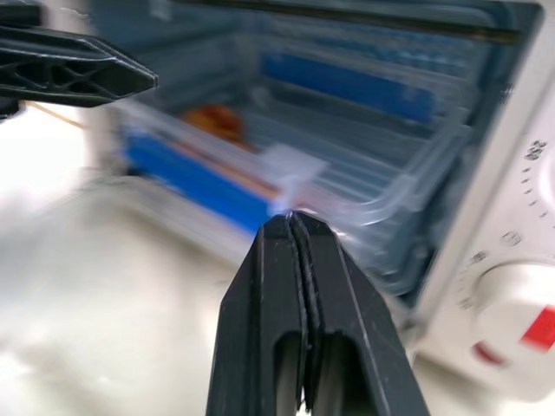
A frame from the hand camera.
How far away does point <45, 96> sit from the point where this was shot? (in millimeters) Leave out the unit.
130
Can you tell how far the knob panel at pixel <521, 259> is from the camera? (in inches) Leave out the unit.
5.0
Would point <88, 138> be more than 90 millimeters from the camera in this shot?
Yep.
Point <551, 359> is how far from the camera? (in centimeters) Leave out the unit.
12.7
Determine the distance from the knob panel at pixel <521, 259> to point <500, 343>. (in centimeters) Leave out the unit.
3.5
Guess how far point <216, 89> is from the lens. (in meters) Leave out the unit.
0.329
